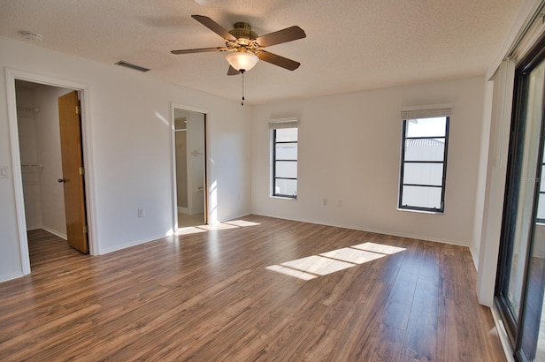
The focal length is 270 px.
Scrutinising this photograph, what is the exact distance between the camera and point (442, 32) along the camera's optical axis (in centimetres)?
250

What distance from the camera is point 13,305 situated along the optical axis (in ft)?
7.77

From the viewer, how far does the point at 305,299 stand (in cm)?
251

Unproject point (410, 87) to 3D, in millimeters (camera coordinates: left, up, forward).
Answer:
(-2212, 1501, 4298)

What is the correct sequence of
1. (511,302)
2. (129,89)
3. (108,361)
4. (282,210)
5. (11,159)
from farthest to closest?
(282,210), (129,89), (11,159), (511,302), (108,361)

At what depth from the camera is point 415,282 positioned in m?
2.88

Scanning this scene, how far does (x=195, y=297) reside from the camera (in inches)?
99.2

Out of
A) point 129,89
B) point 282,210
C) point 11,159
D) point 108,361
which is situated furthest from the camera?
point 282,210

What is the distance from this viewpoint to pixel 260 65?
3442mm

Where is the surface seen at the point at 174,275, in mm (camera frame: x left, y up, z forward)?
(1097, -1057, 2996)

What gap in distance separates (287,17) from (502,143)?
81.9 inches

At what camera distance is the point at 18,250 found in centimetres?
289

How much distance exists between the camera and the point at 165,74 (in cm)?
384

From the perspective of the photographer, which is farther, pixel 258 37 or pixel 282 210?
pixel 282 210

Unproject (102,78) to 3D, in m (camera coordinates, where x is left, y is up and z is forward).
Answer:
(2.24, 1.35, 3.48)

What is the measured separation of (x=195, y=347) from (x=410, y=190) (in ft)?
13.3

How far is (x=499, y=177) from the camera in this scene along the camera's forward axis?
2267 millimetres

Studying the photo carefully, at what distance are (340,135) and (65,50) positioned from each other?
4.17m

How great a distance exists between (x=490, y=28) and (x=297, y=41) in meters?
1.74

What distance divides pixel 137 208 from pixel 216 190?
1.62 m

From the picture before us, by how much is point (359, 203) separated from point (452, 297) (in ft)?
8.02

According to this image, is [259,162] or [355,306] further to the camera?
[259,162]

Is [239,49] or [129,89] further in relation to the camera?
[129,89]
